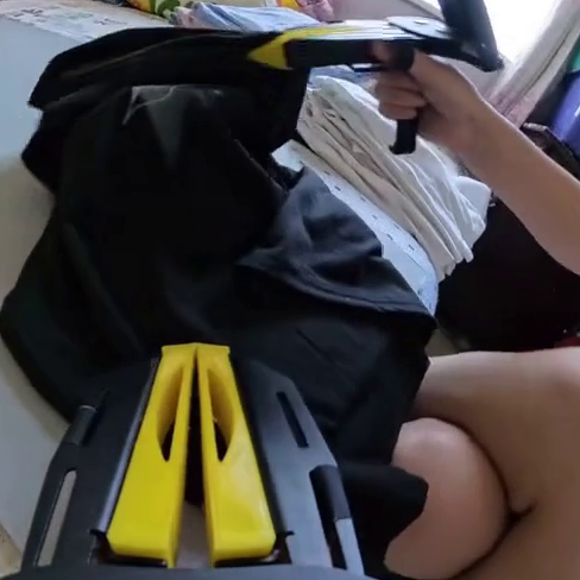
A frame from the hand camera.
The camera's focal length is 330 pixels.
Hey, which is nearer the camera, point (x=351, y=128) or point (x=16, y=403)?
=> Going with point (x=16, y=403).
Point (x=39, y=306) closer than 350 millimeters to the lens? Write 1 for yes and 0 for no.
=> 1
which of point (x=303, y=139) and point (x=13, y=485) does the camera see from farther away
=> Point (x=303, y=139) sits farther back.
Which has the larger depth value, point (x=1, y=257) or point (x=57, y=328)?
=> Farther: point (x=1, y=257)
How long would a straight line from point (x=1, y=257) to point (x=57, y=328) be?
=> Around 96 millimeters.
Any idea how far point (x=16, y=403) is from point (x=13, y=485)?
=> About 49 millimeters, straight-line.
